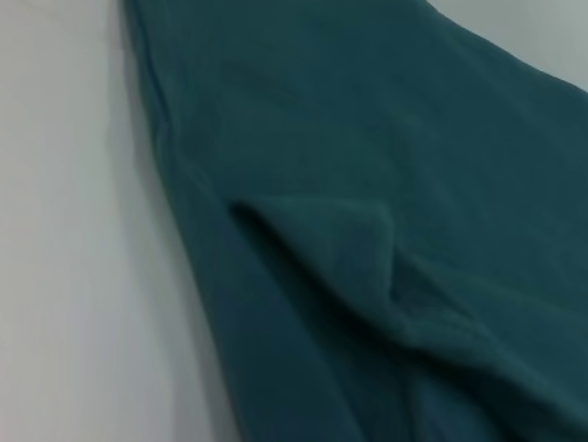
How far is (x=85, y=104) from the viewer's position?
0.286 meters

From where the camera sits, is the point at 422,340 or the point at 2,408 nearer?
the point at 2,408

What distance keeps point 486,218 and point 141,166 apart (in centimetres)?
17.3

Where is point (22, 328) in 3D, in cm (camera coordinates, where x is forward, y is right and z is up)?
(21.5, -6.3, -2.5)

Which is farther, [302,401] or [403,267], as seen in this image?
[403,267]

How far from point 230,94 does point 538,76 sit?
289mm

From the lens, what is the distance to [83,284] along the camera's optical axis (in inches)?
9.25

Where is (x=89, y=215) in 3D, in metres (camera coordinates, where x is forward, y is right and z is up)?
(0.253, -0.057, 0.001)

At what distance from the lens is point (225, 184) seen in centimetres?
29.1

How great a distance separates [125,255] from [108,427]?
56 millimetres

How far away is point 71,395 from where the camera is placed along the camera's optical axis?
21.0 cm

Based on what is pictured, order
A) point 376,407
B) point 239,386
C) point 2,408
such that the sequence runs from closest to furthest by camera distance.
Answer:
point 2,408 < point 239,386 < point 376,407

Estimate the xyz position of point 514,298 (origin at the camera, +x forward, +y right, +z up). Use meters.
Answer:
(0.358, 0.087, -0.031)

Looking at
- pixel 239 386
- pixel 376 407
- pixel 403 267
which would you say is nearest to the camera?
pixel 239 386

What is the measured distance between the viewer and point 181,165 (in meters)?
0.282

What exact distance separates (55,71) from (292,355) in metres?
0.122

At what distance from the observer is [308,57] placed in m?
0.398

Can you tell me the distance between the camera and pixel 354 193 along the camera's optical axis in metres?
0.342

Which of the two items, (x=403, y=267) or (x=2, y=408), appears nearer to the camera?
(x=2, y=408)

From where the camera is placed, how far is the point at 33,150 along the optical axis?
0.847 ft

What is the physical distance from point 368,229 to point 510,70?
0.864 feet

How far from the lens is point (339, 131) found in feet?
1.209

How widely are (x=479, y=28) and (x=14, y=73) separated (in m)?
0.363
